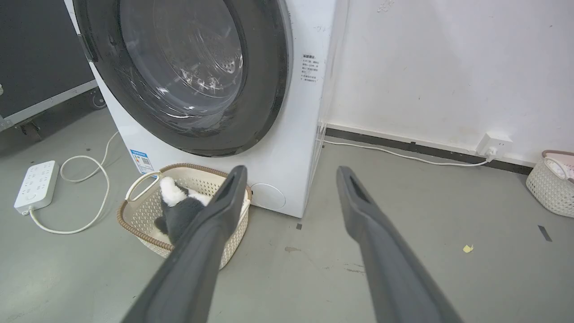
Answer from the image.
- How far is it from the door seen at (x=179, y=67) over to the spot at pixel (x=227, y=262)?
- 511 millimetres
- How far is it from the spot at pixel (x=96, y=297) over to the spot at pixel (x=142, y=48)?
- 602 millimetres
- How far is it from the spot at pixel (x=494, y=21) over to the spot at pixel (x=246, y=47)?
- 818 millimetres
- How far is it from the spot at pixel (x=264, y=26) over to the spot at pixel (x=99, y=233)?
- 726 millimetres
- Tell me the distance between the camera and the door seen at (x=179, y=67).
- 525 millimetres
